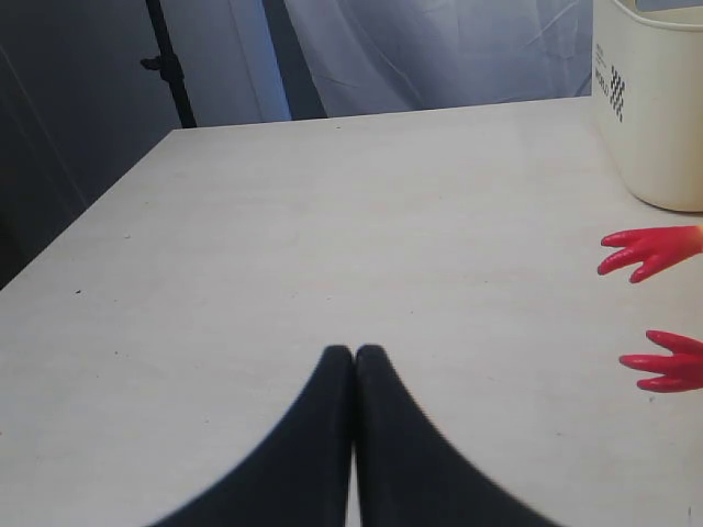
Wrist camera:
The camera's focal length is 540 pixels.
Operator: In this picture, how far from the camera is pixel (x=214, y=26)? A rough figure will do.
Robot: 42 inches
Operator: What distance separates pixel (x=177, y=122) from the camera? A rough figure will do.
Robot: 38 inches
Operator: So how far away from us is pixel (x=517, y=272) in this picture? A rough figure will do.
Robot: 16 inches
Operator: Which is further off, pixel (x=258, y=200) or pixel (x=169, y=75)?
Robot: Pixel (x=169, y=75)
Operator: How far away does pixel (x=113, y=435) sit from the point where this was shot? A rough figure will do.
Robot: 13 inches
Operator: distance pixel (x=517, y=272) and pixel (x=360, y=153)
A rough figure will do.
Robot: 10 inches
Operator: Kindly provide the distance between pixel (x=177, y=122) and pixel (x=214, y=26). A rough figure will do.
Robot: 9 inches
